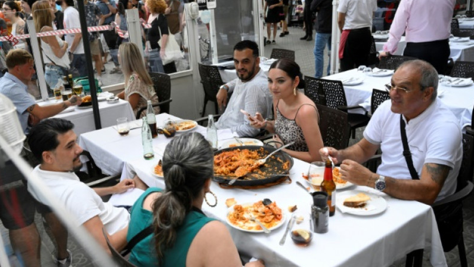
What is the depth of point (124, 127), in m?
3.858
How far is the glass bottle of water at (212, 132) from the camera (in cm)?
323.2
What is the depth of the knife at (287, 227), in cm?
204.5
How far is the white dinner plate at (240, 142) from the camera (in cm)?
320.3
